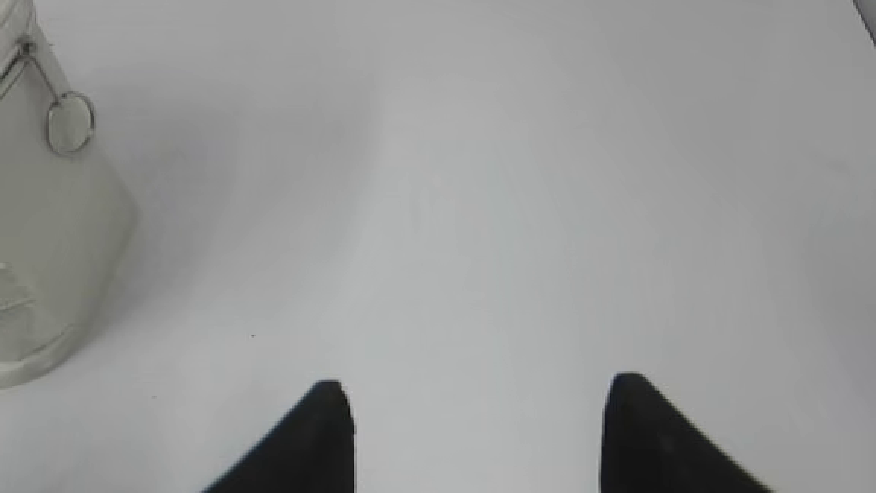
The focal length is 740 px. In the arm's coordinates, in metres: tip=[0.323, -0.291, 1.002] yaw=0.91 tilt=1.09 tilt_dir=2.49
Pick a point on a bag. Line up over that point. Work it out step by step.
Bag: pixel (46, 235)
Spot straight below the gripper: below the image
Gap right in the image ≈ -0.204 m
Gap up in the image ≈ 0.189 m
Image right, in the arm's axes = (cos(yaw), sin(yaw)) = (cos(0.91), sin(0.91)) = (0.614, 0.790)
Image up, in the arm's axes = (-sin(yaw), cos(yaw)) = (-0.790, 0.614)
Move = gap right × image right + gap up × image up = -0.204 × (0.614, 0.790) + 0.189 × (-0.790, 0.614) = (-0.275, -0.045) m
Goal = tip + move = (0.323, -0.291) + (-0.275, -0.045) = (0.048, -0.336) m
Distance to move = √((-0.275)² + (-0.045)²) = 0.279 m
Already lined up (within 0.02 m)? 0.279 ≥ 0.02, so no
